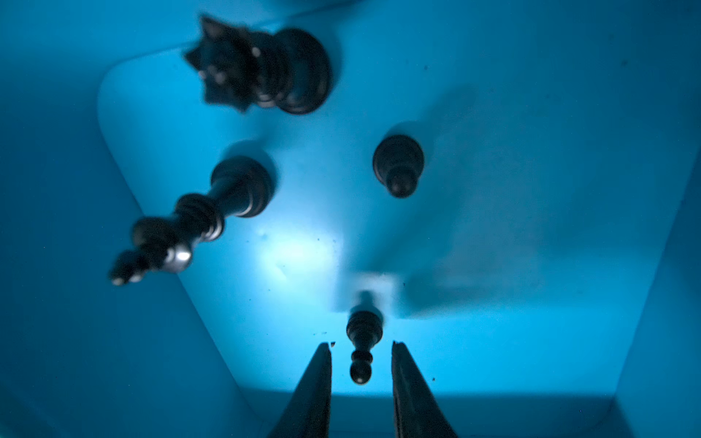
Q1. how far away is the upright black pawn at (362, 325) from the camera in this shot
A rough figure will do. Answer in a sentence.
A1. The depth is 102 millimetres.

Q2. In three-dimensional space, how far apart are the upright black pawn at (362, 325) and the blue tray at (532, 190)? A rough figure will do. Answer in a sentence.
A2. The distance is about 77 millimetres.

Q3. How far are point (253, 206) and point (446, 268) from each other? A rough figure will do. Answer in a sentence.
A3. It comes to 72 millimetres.

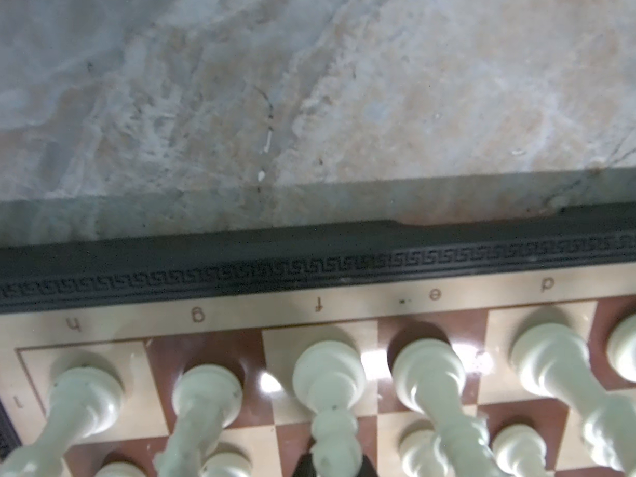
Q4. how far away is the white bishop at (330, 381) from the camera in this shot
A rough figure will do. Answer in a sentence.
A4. The depth is 85 millimetres.

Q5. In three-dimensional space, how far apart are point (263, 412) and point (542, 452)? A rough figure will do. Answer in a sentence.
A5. The distance is about 86 millimetres.

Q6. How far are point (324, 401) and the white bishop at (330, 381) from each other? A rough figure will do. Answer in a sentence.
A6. It comes to 5 millimetres.

